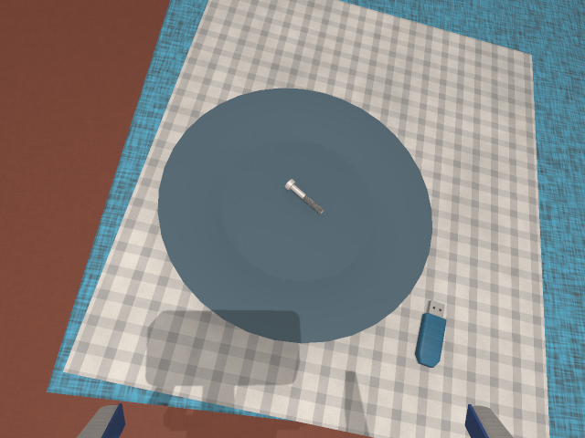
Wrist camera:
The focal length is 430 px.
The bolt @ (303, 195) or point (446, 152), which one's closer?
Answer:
The bolt @ (303, 195).
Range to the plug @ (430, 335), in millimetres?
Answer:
Approximately 329 mm.
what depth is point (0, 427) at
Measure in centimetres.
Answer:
Approximately 103.6 cm.
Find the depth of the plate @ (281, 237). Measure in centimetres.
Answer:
Approximately 34.7 cm.
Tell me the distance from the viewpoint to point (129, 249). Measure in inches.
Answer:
Approximately 12.9 in.
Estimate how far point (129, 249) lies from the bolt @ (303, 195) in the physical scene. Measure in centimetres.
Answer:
Approximately 14.4 cm.
